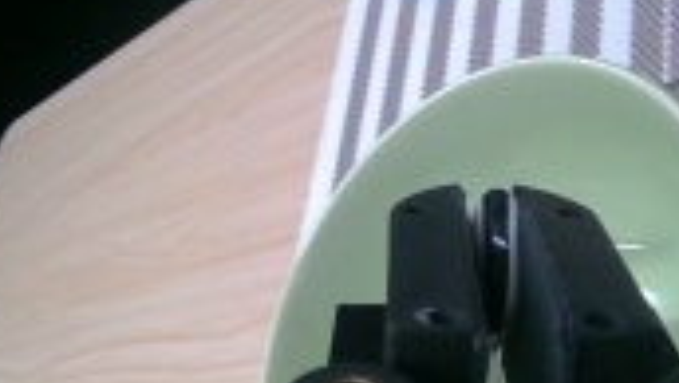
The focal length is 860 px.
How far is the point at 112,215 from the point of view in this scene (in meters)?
0.516

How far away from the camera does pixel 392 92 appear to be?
0.341 m

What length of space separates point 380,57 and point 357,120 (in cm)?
2.9

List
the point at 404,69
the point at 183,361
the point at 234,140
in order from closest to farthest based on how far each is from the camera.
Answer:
the point at 404,69 < the point at 183,361 < the point at 234,140

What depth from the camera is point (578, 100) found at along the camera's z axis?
0.583 ft

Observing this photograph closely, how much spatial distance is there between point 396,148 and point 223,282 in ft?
0.647

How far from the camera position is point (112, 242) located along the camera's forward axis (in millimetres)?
499

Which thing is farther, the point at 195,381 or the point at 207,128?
the point at 207,128

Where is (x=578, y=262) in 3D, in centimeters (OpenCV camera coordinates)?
(2.4, 0.7, 8.6)

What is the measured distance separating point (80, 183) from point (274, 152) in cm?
23.7

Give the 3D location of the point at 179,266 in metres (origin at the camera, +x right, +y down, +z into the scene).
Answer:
(-0.077, 0.036, 0.424)

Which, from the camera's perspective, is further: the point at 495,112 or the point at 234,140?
the point at 234,140

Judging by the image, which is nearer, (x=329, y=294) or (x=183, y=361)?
(x=329, y=294)

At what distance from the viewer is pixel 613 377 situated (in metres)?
0.073

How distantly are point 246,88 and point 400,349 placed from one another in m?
0.379

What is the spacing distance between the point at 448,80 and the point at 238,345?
0.137 m

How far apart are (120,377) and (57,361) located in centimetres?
8.5

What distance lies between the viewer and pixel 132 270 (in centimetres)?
46.6

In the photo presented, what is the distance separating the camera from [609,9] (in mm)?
267

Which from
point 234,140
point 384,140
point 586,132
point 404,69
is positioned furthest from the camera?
point 234,140

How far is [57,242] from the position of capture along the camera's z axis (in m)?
0.573

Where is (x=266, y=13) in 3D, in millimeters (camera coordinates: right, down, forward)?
(-38, -95, 463)

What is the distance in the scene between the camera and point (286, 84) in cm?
41.4
